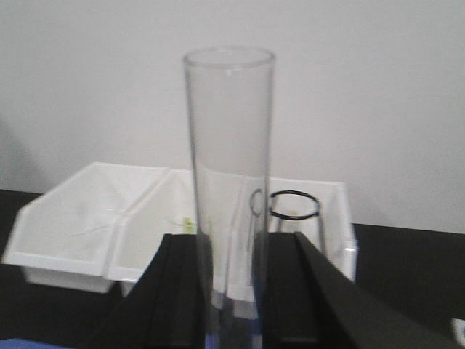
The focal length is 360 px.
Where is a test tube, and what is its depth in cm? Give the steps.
Position in the image: (228, 145)
Edge pixels: (194, 197), (267, 197)
Apparent size = 267 - 194 = 73 px
Real size ~ 2.0 cm
Depth = focal length * real size / apparent size = 360 * 2.0 / 73 = 9.9 cm
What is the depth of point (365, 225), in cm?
70.0
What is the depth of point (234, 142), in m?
0.090
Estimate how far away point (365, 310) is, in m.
0.072
